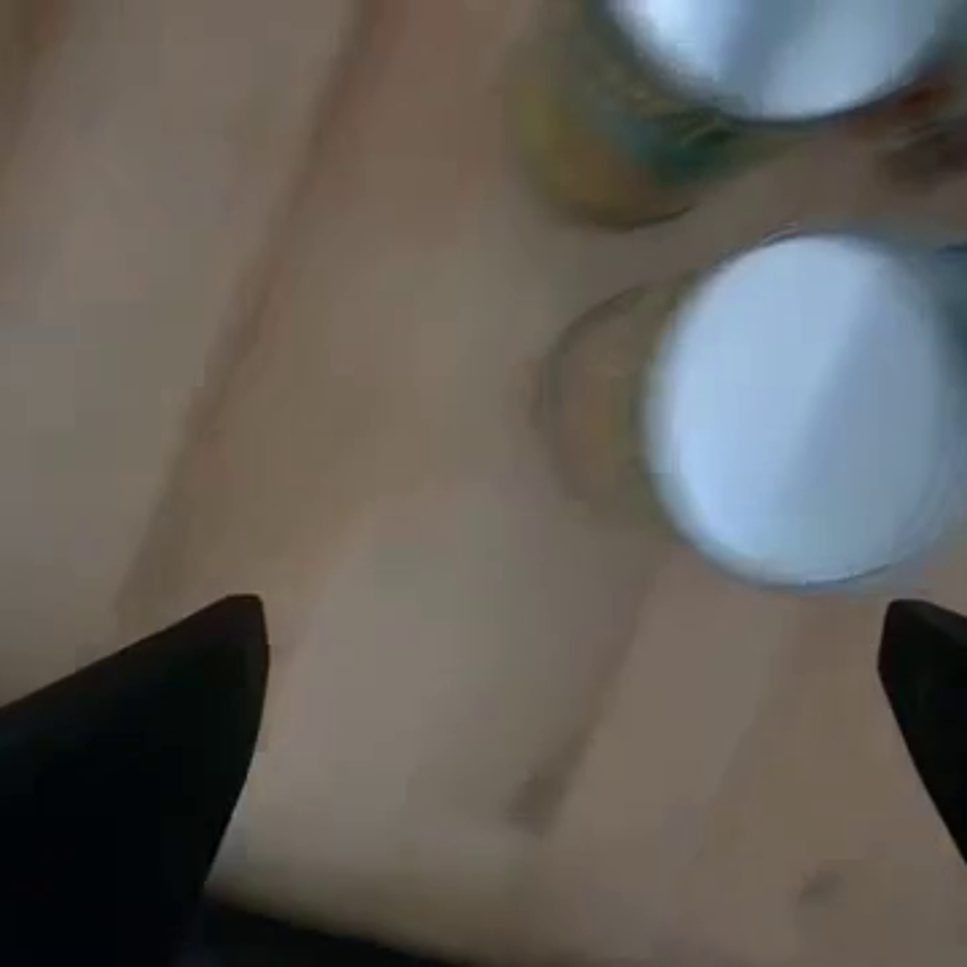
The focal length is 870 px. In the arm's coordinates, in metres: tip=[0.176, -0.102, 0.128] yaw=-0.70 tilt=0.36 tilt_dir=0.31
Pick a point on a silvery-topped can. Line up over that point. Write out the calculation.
Silvery-topped can: at (662, 89)
Spot straight below the gripper: (448, 535)
Gap right in the picture ≈ 0.027 m
Gap up in the picture ≈ 0.088 m
Picture right, in the arm's axes = (cos(yaw), sin(yaw)) = (cos(-0.70), sin(-0.70)) = (0.765, -0.644)
Picture up, in the arm's axes = (-sin(yaw), cos(yaw)) = (0.644, 0.765)
Move = gap right × picture right + gap up × picture up = 0.027 × (0.765, -0.644) + 0.088 × (0.644, 0.765) = (0.077, 0.050) m
Target = tip + move = (0.176, -0.102) + (0.077, 0.050) = (0.253, -0.052) m
Distance to move = √(0.077² + 0.050²) = 0.092 m
Lined up before moving (within 0.02 m)? 0.092 ≥ 0.02, so no
